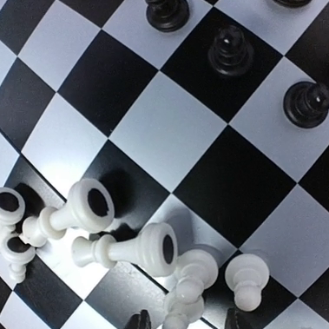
[INFO] TCP correction for the fallen white pawn at (x=187, y=313) (centimetres; count right and down as positive): +0.0, -0.5
